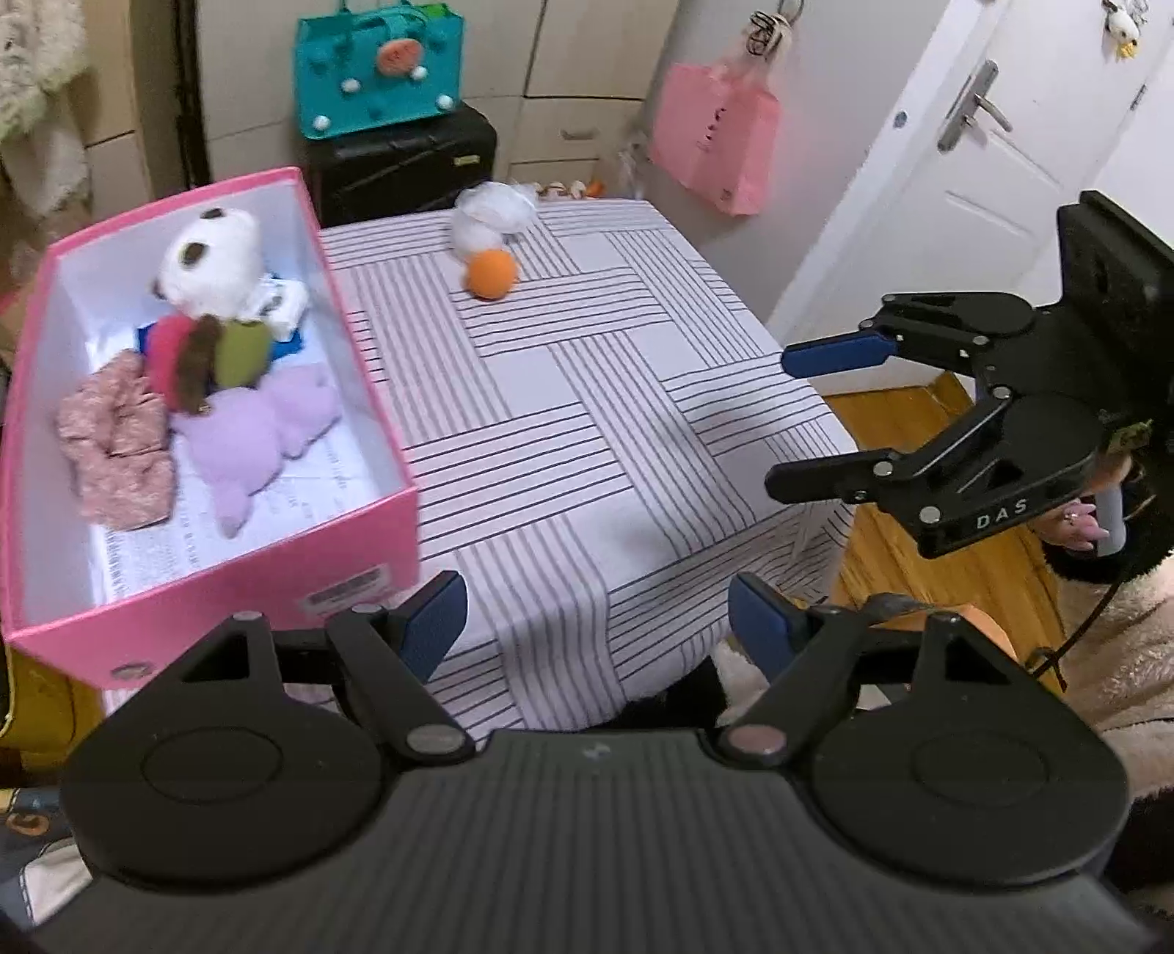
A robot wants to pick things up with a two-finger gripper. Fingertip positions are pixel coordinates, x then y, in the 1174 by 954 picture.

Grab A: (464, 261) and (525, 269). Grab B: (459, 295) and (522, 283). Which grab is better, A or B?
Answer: B

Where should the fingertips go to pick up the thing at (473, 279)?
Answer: [[458, 280], [521, 291]]

